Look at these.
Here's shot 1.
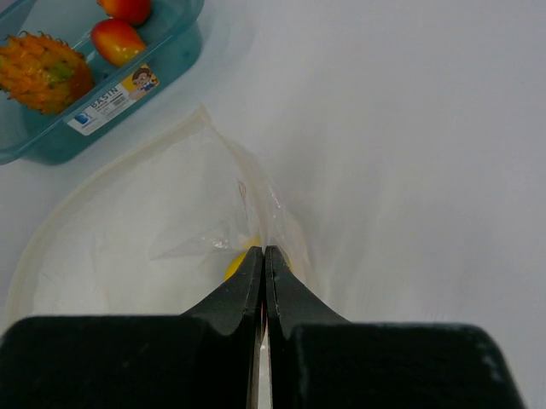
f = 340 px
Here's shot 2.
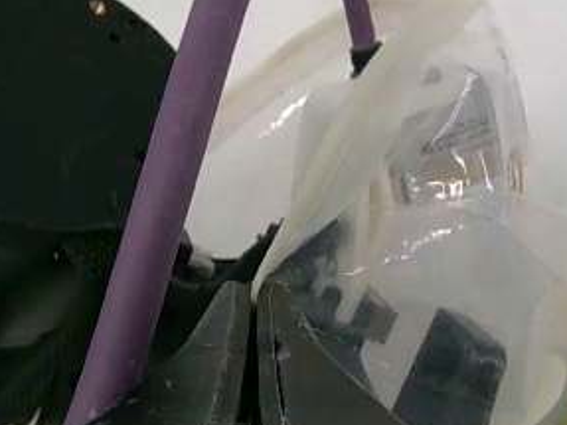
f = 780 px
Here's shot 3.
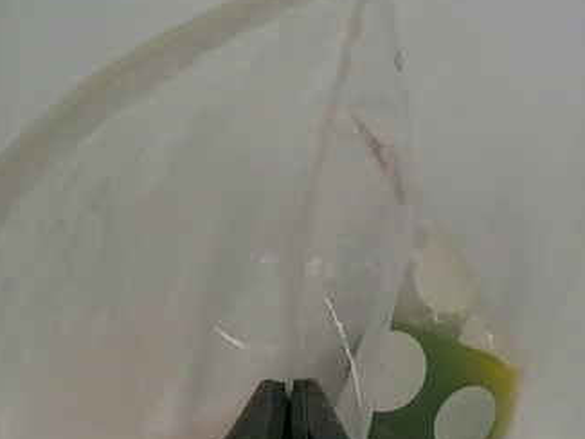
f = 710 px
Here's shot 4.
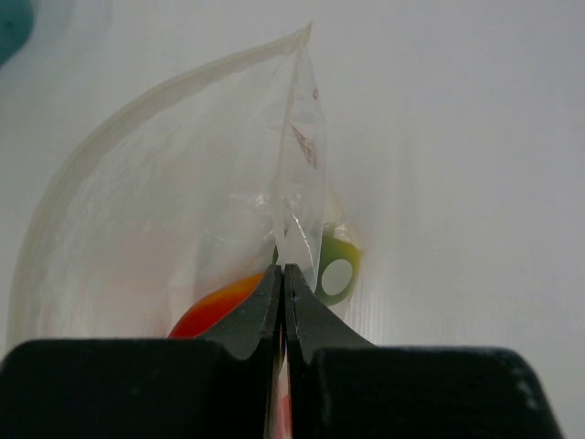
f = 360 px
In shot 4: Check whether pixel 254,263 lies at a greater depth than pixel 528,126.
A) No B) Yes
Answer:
A) No
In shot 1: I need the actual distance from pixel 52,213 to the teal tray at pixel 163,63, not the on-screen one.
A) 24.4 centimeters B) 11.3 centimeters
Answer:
A) 24.4 centimeters
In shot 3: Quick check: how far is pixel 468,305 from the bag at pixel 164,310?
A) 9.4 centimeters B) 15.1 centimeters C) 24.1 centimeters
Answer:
B) 15.1 centimeters
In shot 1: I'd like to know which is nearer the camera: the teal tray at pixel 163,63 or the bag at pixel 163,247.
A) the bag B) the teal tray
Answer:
A) the bag
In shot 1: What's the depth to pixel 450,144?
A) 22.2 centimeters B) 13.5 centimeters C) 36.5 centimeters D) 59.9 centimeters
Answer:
C) 36.5 centimeters
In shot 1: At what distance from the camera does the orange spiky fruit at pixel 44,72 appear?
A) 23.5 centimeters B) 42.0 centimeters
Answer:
B) 42.0 centimeters
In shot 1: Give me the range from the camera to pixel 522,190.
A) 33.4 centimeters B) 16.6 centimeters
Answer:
A) 33.4 centimeters
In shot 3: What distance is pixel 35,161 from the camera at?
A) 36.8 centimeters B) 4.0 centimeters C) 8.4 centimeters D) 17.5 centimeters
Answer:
A) 36.8 centimeters
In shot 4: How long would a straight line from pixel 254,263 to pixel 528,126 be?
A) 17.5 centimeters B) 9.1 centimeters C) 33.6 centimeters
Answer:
C) 33.6 centimeters
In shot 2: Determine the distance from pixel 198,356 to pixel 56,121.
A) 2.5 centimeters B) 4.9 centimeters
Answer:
B) 4.9 centimeters
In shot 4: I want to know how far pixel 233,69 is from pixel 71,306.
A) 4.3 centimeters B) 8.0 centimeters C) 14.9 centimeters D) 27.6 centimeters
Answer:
D) 27.6 centimeters
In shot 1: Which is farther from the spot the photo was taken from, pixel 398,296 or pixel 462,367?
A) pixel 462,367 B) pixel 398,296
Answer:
B) pixel 398,296
